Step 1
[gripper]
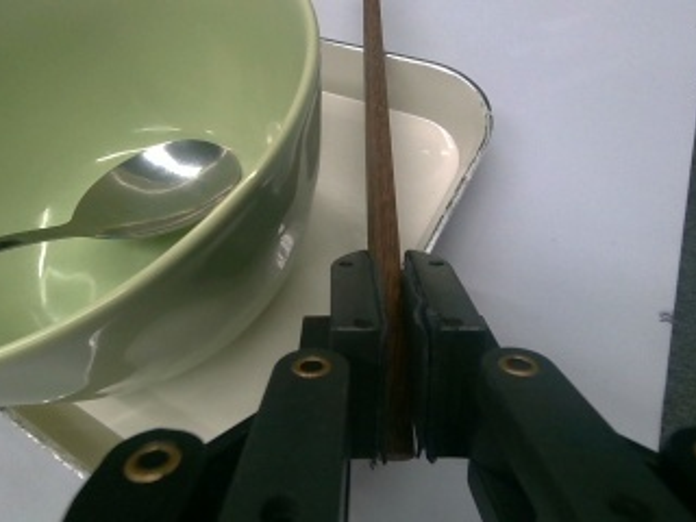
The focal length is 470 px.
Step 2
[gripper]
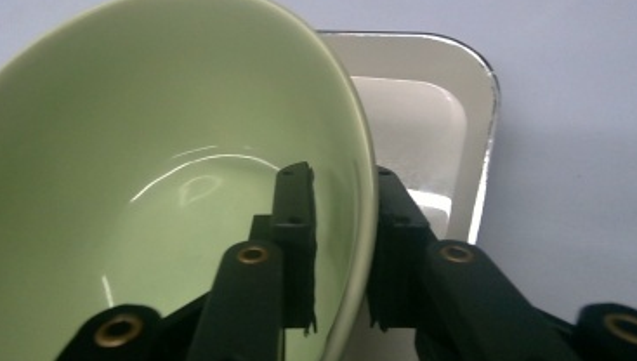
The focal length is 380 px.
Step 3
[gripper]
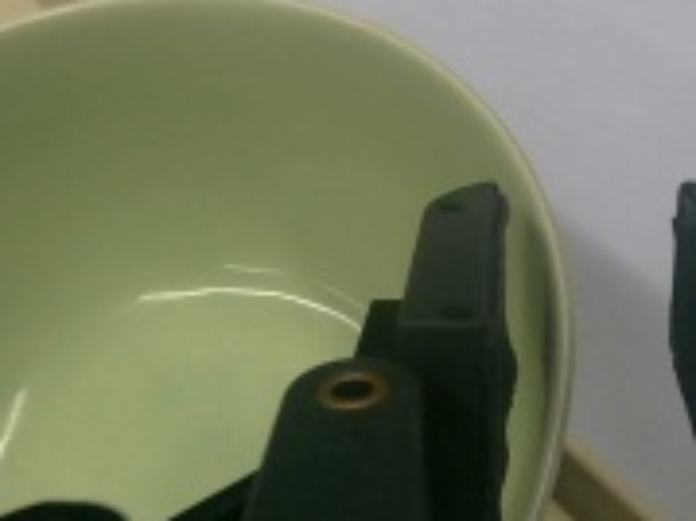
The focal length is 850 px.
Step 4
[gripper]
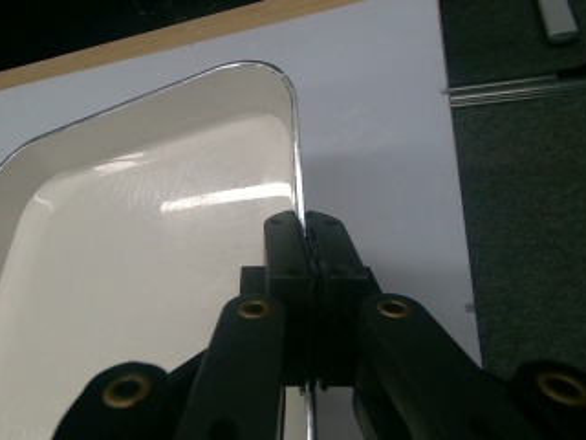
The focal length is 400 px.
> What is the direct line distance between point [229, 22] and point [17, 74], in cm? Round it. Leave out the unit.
32
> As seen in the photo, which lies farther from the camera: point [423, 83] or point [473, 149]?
point [473, 149]
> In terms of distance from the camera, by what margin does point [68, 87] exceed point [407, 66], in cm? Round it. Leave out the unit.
13
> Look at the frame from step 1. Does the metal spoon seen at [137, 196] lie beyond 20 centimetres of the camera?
no
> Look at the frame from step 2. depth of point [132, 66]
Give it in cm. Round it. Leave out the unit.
13
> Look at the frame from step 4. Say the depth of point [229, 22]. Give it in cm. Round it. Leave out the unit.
40
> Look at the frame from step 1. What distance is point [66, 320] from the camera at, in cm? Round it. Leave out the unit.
6
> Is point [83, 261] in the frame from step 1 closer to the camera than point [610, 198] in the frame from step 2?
no
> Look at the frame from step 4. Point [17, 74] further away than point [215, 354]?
yes
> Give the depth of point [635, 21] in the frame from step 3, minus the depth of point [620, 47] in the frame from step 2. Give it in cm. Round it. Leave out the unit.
7
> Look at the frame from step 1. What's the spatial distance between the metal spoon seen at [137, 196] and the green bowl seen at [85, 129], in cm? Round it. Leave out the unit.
4
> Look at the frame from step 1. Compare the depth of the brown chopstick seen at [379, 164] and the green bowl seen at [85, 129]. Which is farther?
green bowl
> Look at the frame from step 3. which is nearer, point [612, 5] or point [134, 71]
point [134, 71]
